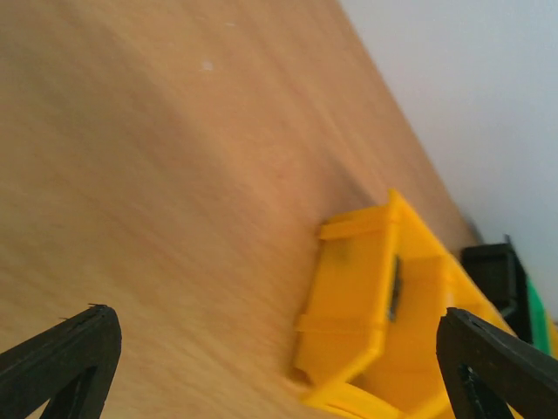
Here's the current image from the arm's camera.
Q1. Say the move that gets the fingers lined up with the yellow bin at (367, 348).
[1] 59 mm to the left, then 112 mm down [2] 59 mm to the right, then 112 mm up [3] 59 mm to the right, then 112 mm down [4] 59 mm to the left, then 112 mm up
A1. 3

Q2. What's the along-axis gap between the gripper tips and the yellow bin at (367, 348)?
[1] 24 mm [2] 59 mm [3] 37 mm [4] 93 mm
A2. 4

